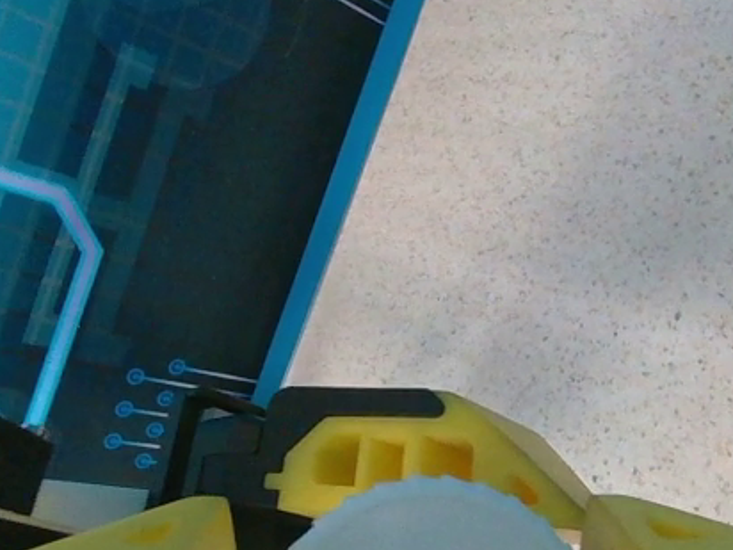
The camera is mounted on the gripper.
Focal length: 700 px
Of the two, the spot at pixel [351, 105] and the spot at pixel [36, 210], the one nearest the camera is the spot at pixel [36, 210].
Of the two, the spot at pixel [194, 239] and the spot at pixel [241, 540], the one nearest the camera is the spot at pixel [241, 540].
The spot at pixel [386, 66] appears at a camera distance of 0.746 m.
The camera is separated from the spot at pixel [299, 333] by 0.752 m.
